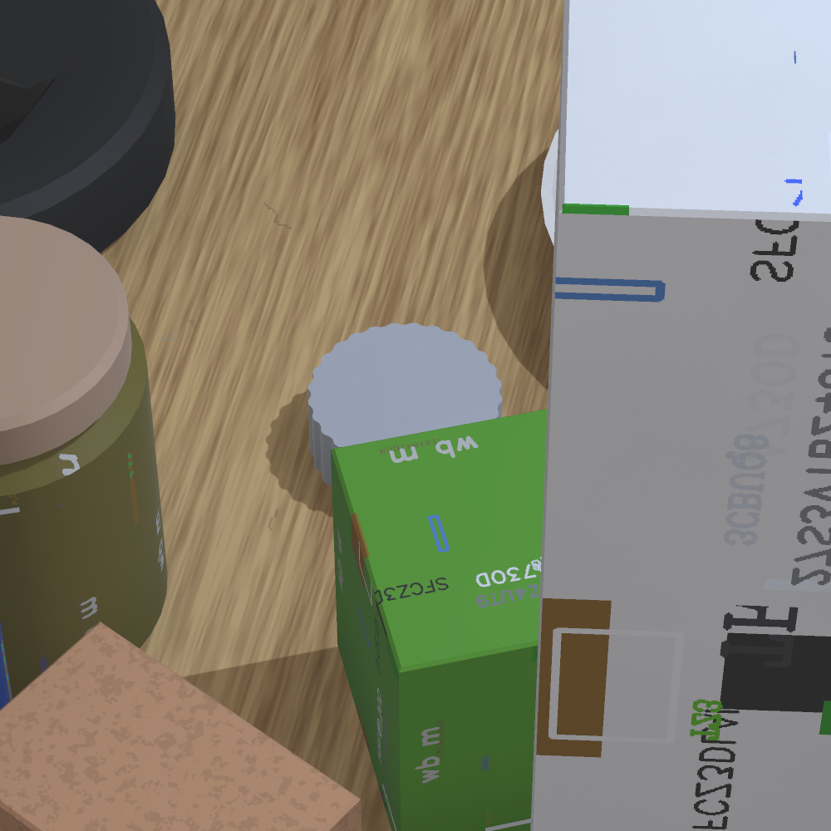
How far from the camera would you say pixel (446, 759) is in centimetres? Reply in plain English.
71.5 centimetres from the camera.
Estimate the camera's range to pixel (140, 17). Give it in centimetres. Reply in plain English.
Roughly 89.1 centimetres from the viewpoint.
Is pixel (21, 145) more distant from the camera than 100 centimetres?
No
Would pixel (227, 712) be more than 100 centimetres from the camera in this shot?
No
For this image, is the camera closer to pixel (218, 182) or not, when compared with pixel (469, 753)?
No
